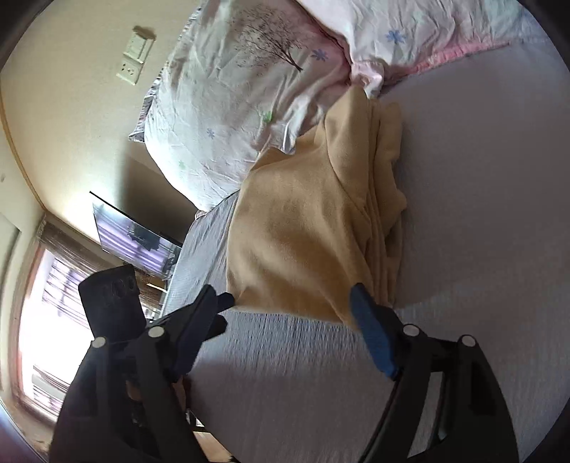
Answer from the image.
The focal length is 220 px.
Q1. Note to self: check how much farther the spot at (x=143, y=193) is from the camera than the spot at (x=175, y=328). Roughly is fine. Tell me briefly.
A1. Roughly 846mm farther from the camera.

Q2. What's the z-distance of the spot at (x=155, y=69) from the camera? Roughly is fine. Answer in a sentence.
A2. The depth is 396mm.

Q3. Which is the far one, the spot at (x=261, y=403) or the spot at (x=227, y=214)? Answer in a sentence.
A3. I'd go with the spot at (x=227, y=214).

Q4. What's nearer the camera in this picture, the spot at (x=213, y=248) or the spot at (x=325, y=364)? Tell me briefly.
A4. the spot at (x=325, y=364)

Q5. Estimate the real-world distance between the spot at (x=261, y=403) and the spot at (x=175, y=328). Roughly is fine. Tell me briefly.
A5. Estimated: 186mm.

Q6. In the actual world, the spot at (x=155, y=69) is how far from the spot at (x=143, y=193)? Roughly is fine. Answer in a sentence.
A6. I'd say 682mm.

